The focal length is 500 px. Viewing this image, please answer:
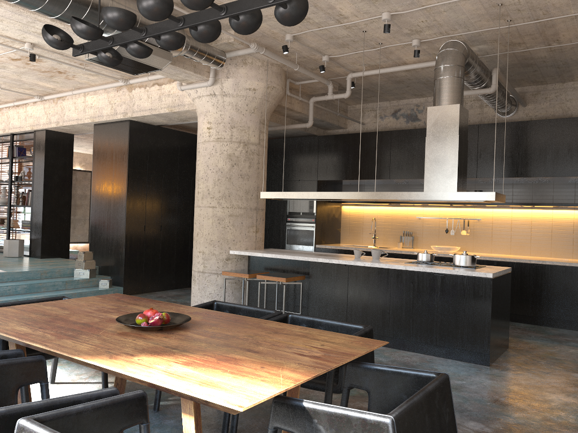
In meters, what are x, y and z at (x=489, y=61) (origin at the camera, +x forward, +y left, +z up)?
(7.20, -2.88, 2.23)

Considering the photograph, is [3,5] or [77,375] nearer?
[77,375]

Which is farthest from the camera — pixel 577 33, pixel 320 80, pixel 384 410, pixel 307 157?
pixel 307 157

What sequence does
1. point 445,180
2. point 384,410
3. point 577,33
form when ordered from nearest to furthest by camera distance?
1. point 384,410
2. point 445,180
3. point 577,33

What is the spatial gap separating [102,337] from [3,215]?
10968mm

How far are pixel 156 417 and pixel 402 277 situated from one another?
3.13 meters

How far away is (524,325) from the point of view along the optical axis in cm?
732

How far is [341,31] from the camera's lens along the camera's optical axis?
6252mm

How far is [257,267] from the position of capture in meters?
7.18

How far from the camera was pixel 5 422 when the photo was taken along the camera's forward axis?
1.74 metres

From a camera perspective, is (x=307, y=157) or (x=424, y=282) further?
(x=307, y=157)

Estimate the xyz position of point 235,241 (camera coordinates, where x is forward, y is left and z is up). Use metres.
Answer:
(7.18, 0.77, -0.36)

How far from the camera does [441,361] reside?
206 inches

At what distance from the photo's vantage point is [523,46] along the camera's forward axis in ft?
21.5

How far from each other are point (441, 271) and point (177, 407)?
121 inches

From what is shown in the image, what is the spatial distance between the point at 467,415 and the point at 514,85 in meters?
6.38

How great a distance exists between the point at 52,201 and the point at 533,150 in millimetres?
8806

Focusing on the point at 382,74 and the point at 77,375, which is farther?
the point at 382,74

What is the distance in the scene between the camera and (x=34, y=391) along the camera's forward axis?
3.92 m

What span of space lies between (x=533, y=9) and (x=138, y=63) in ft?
14.2

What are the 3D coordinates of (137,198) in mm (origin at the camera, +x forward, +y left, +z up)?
(8721, 2640, 310)

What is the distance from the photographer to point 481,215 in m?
8.76

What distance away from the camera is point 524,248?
8355 millimetres
